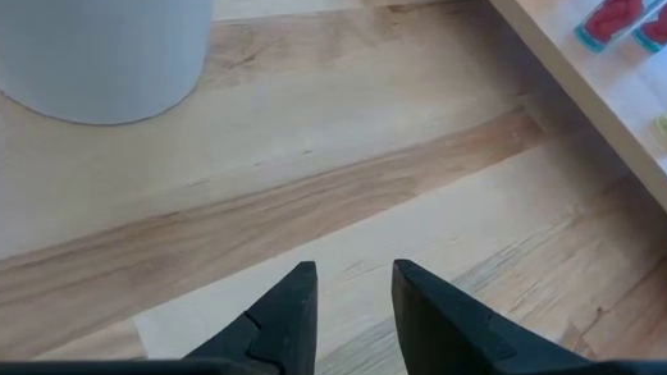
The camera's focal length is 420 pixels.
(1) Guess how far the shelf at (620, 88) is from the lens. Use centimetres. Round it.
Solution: Close to 24 cm.
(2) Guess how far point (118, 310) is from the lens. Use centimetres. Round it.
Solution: Close to 13 cm.
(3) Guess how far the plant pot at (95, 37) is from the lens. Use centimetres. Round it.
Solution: Close to 13 cm.
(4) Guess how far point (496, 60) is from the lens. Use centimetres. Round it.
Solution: Close to 29 cm.
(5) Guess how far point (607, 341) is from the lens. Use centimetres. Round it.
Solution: Close to 20 cm.
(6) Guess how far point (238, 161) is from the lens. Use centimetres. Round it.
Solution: Close to 18 cm.
